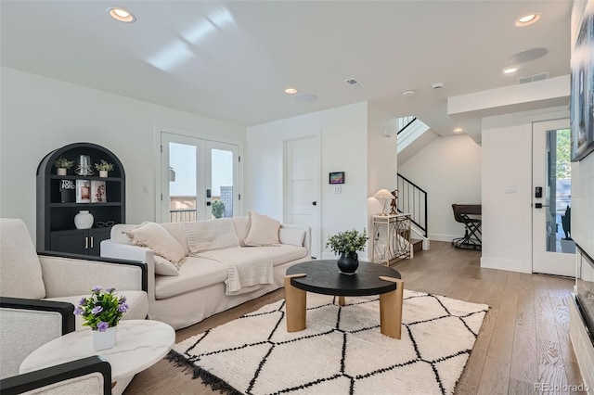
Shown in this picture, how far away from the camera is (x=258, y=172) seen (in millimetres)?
5746

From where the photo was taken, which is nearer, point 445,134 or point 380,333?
point 380,333

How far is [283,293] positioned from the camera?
3107 millimetres

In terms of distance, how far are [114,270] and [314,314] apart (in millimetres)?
1593

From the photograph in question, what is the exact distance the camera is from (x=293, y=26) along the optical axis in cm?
238

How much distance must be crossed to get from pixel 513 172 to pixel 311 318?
369 cm

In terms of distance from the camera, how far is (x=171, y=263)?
2.33 meters

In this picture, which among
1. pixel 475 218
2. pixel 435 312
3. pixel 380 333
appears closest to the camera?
pixel 380 333

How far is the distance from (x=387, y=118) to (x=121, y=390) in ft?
15.9

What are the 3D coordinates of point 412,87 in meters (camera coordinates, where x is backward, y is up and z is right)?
(-3.75, 1.44, 1.51)

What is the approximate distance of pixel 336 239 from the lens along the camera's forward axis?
97.0 inches

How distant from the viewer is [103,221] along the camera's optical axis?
3.84 m

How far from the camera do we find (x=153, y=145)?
4465mm

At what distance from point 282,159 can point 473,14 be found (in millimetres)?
3621

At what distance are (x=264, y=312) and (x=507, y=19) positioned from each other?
316 centimetres

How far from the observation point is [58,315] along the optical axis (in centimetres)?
126

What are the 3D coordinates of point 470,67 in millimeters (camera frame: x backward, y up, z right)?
(-3137, 1430, 1898)

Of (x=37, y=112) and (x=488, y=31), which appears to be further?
(x=37, y=112)

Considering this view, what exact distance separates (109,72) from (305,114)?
2.89 meters

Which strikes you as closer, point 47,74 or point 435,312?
point 435,312

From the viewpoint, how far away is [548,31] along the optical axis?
8.06 ft

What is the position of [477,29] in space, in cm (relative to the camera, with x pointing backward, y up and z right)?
(-241, 142, 152)

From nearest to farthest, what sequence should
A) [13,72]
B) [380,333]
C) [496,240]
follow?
[380,333], [13,72], [496,240]
